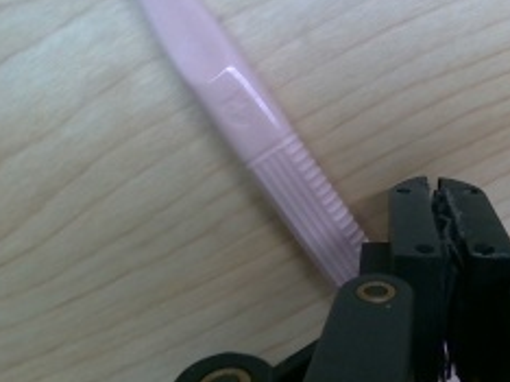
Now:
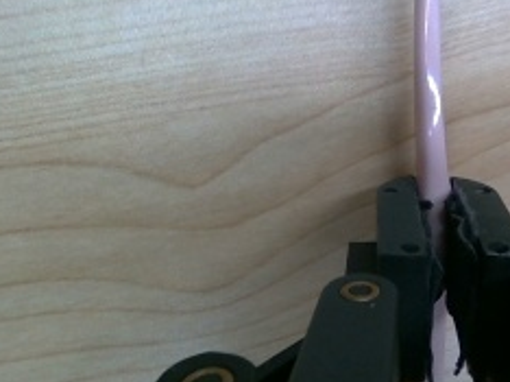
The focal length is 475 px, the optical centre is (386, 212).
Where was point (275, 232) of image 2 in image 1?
[44, 172]
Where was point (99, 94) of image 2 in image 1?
out of view
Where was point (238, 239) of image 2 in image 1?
out of view
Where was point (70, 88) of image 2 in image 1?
out of view
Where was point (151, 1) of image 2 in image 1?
out of view
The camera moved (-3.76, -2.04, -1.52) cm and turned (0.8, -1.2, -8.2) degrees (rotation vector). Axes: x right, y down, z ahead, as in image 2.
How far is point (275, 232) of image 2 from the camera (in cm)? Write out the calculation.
Match in image 1: (44, 172)
Lens distortion: small
Corrected for the turn = (44, 172) rotated by (-0.8, 1.2, 8.2) degrees = (68, 132)
Shift in x = 68 - 275 = -207 px
Pixels from centre = 68 - 386 = -318 px
Depth = (focal length * move right - pixels from centre * move ahead) / shift = (475 * (-3.76) - (-318) * (-1.52)) / (-207) = (-1786 - 483.36) / (-207) = -2269.36 / (-207) = 11.0 cm
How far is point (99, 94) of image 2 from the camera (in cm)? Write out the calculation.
Match in image 1: out of view, so can't triangulate
Depth: about 9.7 cm
